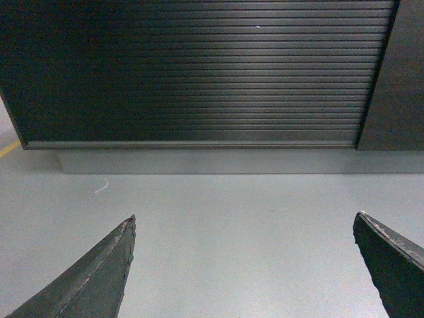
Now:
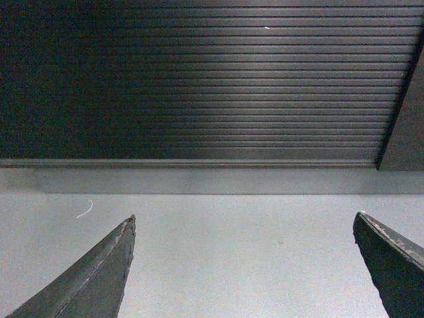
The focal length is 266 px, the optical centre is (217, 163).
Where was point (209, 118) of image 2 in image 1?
[210, 105]
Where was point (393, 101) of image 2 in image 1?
[367, 89]
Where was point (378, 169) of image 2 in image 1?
[357, 149]
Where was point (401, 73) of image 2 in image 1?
[372, 64]
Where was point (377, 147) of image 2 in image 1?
[355, 129]
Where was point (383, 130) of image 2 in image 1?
[359, 114]
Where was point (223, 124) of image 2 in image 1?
[222, 110]
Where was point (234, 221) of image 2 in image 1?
[232, 195]
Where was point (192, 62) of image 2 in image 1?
[196, 56]
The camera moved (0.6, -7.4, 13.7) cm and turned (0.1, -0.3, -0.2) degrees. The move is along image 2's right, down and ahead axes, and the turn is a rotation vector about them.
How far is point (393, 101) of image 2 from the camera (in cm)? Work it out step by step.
Same point in image 1: (367, 89)
Lens distortion: small
With the camera's turn undone = (367, 89) rotated by (-0.1, 0.3, 0.2) degrees = (369, 90)
Shift in x = 369 − 393 = -24 px
Pixels from centre = 369 − 217 = 152 px
Depth = (focal length × move right − pixels from centre × move ahead) ÷ shift = (266 × 0.6 − 152 × 13.7) ÷ (-24) = (159.6 − 2082.4) ÷ (-24) = -1922.8 ÷ (-24) = 80.1 cm
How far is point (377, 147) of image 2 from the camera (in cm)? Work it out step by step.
Same point in image 1: (355, 129)
Lens distortion: small
With the camera's turn undone = (355, 129) rotated by (-0.1, 0.3, 0.2) degrees = (357, 130)
Shift in x = 357 − 377 = -20 px
Pixels from centre = 357 − 217 = 140 px
Depth = (focal length × move right − pixels from centre × move ahead) ÷ shift = (266 × 0.6 − 140 × 13.7) ÷ (-20) = (159.6 − 1918) ÷ (-20) = -1758.4 ÷ (-20) = 87.9 cm
